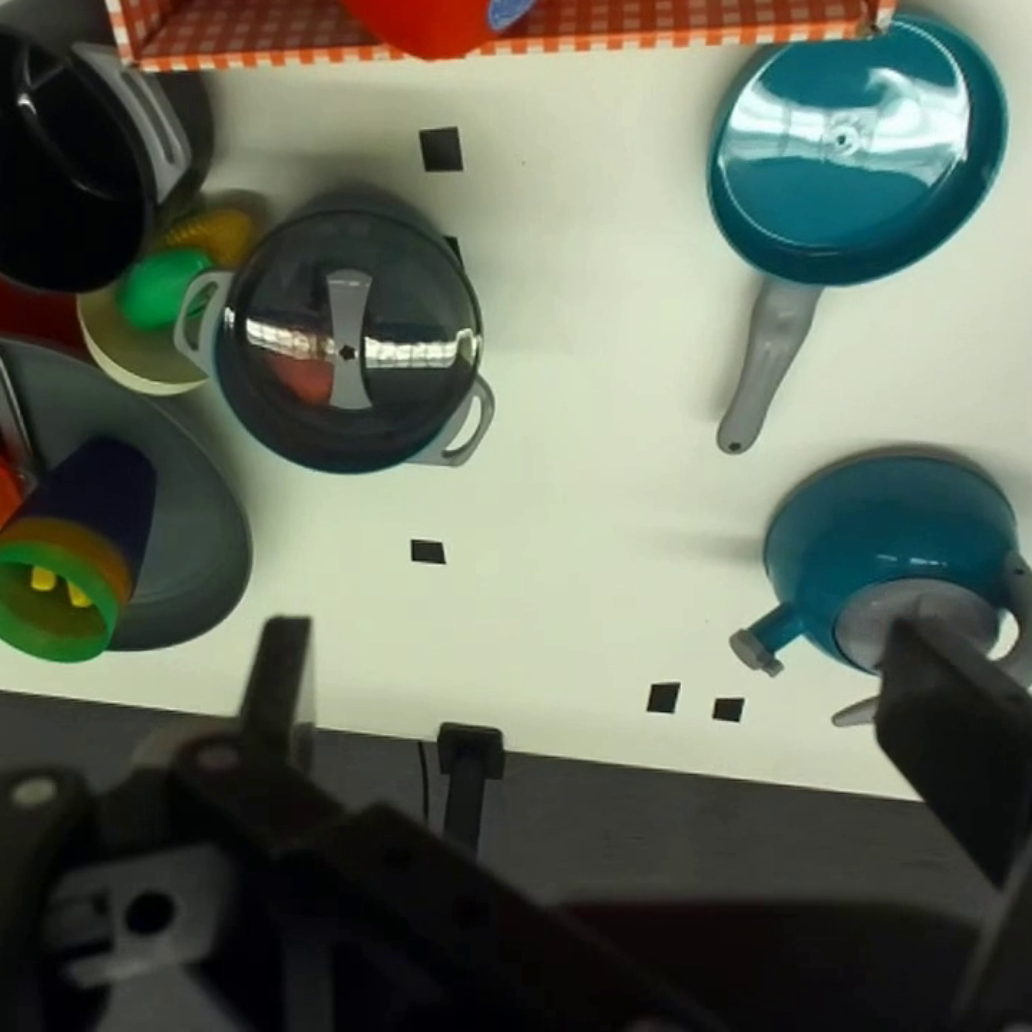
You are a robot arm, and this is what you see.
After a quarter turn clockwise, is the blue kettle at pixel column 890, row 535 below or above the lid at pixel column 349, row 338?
below
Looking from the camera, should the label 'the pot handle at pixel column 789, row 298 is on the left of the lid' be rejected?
yes
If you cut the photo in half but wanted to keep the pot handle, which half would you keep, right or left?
right
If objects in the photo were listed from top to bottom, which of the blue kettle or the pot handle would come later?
the blue kettle
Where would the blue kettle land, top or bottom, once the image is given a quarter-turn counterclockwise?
top
